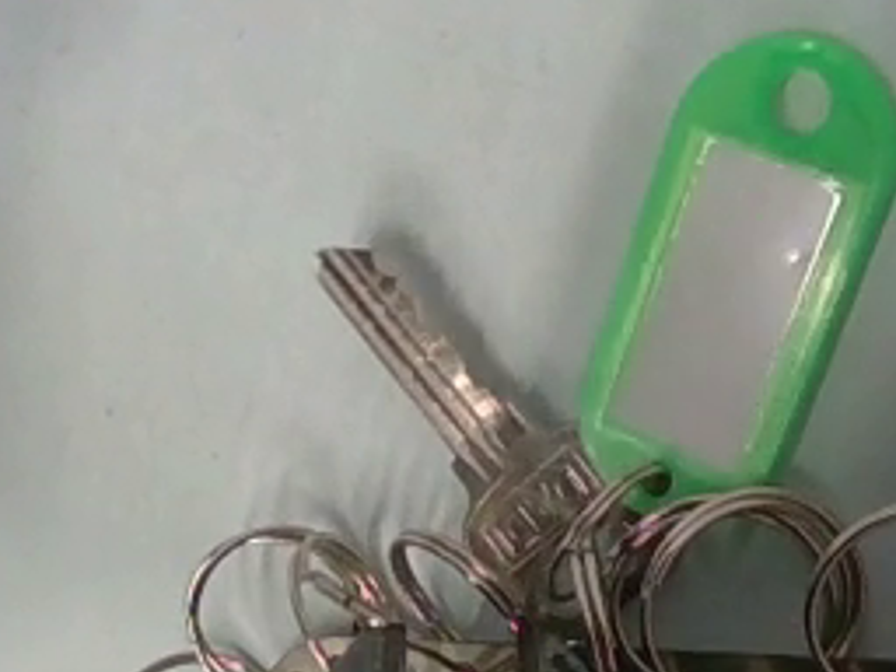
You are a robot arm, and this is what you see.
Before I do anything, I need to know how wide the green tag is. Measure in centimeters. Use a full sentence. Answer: The green tag is approximately 2.4 cm in width.
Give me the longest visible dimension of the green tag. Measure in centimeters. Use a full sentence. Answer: The overall length of the green tag works out to 4.5 cm.
